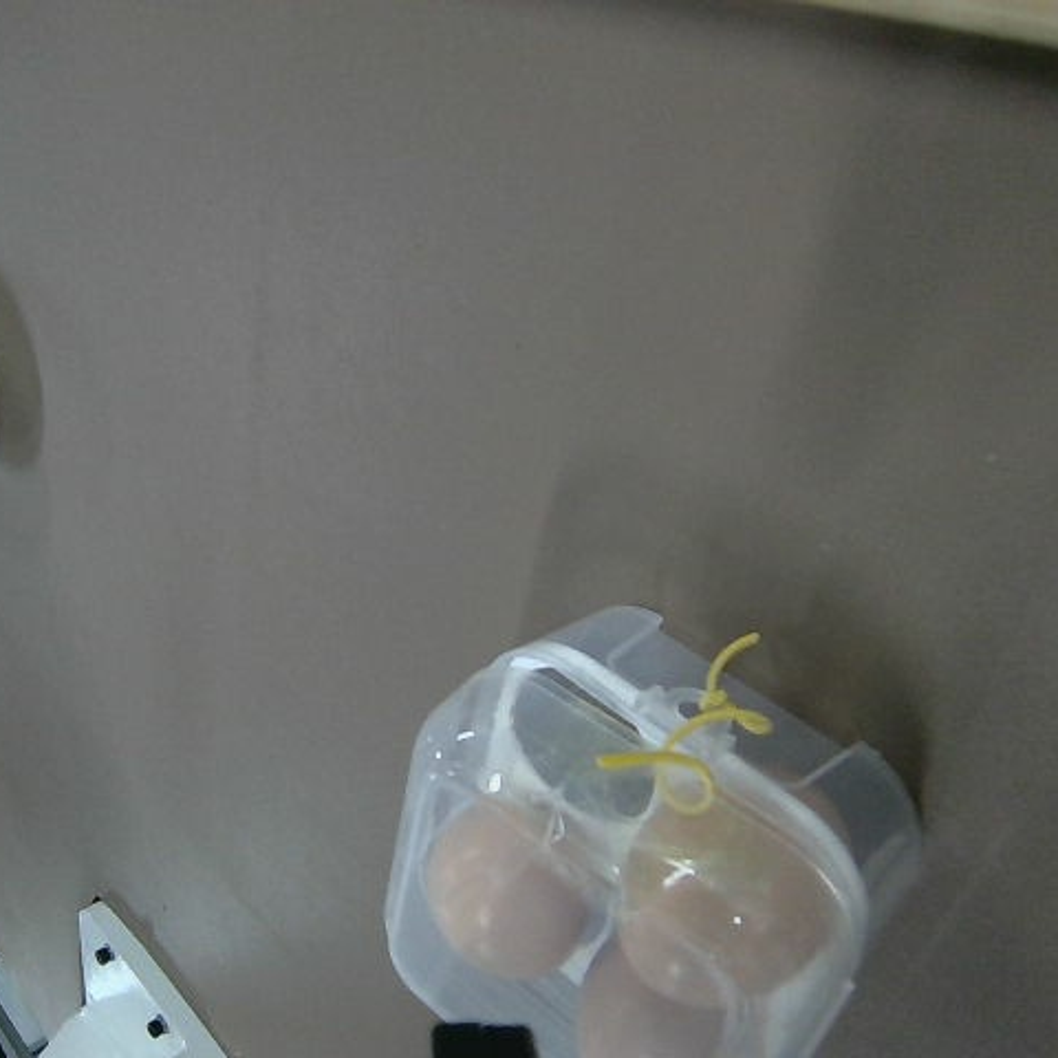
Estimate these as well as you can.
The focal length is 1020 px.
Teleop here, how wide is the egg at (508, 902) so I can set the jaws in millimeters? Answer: 35
